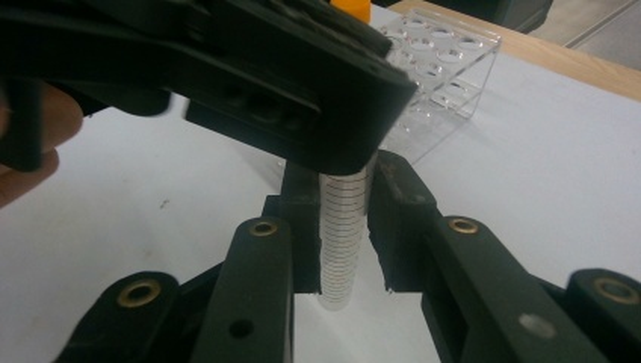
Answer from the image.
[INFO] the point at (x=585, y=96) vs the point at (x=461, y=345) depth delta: 23.5 centimeters
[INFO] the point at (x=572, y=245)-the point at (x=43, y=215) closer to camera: the point at (x=572, y=245)
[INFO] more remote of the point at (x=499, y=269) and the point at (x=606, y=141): the point at (x=606, y=141)
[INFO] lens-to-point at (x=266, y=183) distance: 24.8 centimeters
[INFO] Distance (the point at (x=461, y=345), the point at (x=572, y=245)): 19.0 centimeters
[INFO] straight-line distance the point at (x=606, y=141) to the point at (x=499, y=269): 28.5 centimeters
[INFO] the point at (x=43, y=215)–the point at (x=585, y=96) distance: 46.1 centimeters
